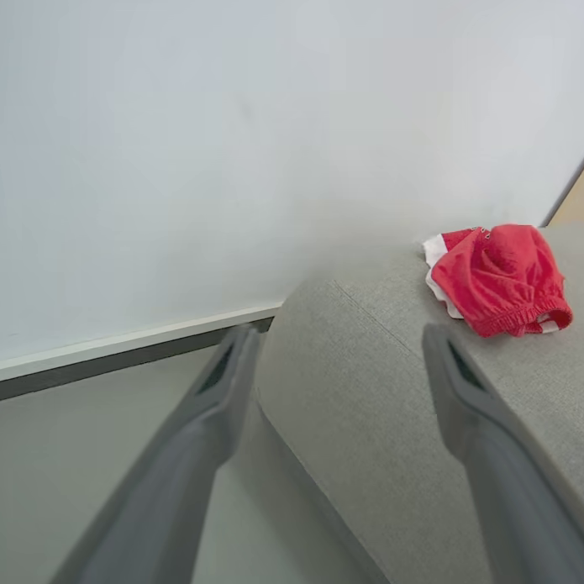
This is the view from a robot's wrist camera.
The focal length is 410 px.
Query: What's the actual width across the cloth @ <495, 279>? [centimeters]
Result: 13.3
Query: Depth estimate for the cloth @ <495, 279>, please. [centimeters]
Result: 41.5
